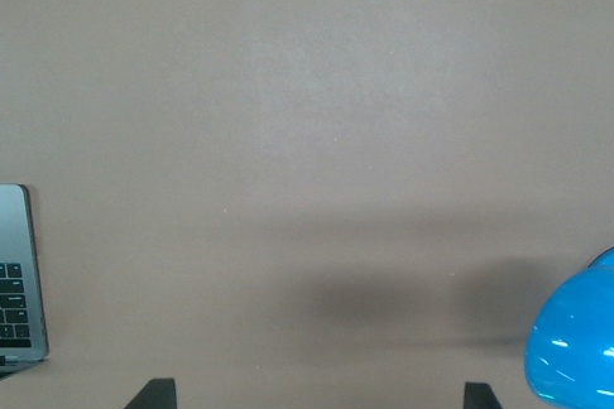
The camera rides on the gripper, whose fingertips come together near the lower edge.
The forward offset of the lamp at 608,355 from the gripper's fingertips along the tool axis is 14.8 cm.
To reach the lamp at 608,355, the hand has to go right.
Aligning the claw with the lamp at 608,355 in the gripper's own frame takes 17.7 cm to the right and 5.0 cm down.
